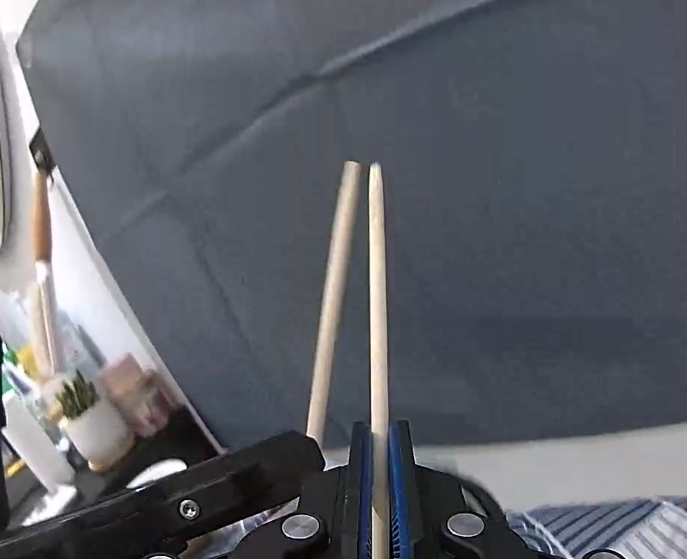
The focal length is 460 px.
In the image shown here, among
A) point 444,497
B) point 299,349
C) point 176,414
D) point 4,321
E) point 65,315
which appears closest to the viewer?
point 444,497

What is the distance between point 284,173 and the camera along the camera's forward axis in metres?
0.326

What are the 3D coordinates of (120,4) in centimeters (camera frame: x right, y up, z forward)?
(-20.6, 25.5, 32.8)

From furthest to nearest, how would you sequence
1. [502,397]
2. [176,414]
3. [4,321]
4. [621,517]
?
[4,321]
[176,414]
[502,397]
[621,517]

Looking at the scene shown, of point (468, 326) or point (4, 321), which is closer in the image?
point (468, 326)

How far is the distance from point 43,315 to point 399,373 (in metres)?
0.405

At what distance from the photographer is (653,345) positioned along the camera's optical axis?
0.817ft

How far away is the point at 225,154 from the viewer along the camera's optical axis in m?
0.343

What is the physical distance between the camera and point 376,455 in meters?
0.110

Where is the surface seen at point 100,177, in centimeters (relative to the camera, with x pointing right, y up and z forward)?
(-26.4, 11.5, 44.0)

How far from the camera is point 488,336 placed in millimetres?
308

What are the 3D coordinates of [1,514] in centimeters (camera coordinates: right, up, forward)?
(-13.2, -8.3, 12.0)

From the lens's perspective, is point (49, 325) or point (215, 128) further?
point (49, 325)

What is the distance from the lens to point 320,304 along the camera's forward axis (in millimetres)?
368

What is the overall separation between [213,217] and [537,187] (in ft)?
0.853

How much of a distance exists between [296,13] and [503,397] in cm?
31.2

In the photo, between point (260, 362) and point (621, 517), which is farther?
point (260, 362)

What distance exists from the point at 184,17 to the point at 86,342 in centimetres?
53.5

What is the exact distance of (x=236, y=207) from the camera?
1.193 ft

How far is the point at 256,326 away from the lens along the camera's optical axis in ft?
1.372

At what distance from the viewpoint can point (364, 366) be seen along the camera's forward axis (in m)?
0.376

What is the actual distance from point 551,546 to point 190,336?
1.322 feet

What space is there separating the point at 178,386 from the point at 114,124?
1.083 feet
